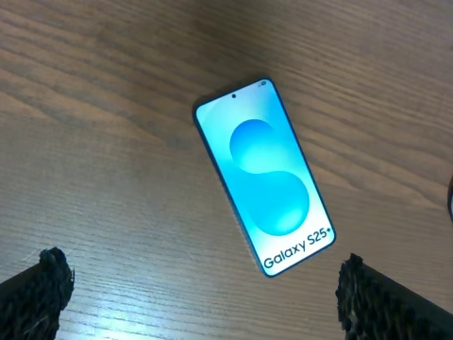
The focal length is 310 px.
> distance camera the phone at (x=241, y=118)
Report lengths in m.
0.253 meters.
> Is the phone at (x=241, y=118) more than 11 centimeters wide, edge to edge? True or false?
False.
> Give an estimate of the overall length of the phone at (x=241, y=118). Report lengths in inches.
6.2 inches.
